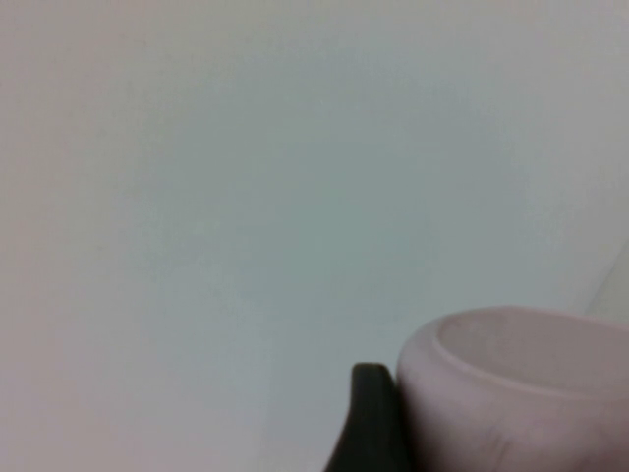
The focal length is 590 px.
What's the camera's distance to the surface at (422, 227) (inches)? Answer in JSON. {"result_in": 17.3}
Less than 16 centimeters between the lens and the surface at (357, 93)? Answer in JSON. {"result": false}
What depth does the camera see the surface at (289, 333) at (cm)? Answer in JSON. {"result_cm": 43.2}
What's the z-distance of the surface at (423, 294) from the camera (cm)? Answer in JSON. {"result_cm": 45.5}
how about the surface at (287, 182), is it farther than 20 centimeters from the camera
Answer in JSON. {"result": true}
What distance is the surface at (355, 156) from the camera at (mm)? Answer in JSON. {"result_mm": 410}
